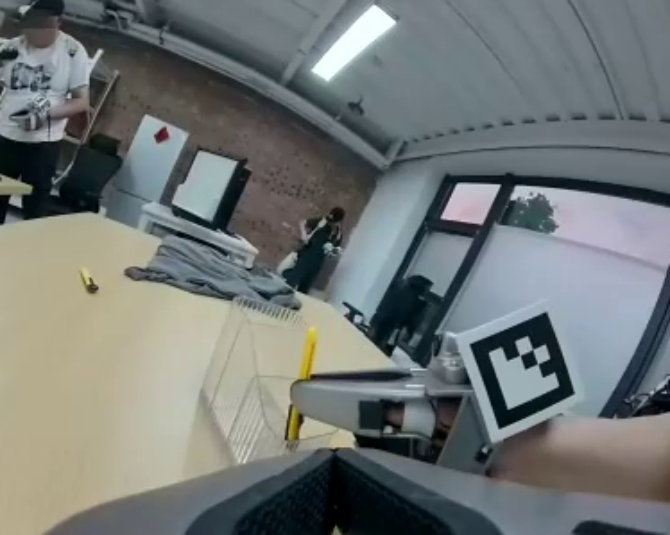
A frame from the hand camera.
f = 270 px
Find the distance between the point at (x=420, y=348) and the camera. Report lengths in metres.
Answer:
I'd say 2.748 m.
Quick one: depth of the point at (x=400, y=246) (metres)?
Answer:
Roughly 3.547 m.
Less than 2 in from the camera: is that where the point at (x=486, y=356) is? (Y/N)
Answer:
N.
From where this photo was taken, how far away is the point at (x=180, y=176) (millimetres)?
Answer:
Approximately 3338 mm.
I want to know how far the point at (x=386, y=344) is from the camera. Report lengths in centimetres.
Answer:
240.9 cm.
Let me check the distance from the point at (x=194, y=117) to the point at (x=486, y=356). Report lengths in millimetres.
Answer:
Looks like 4221 mm.
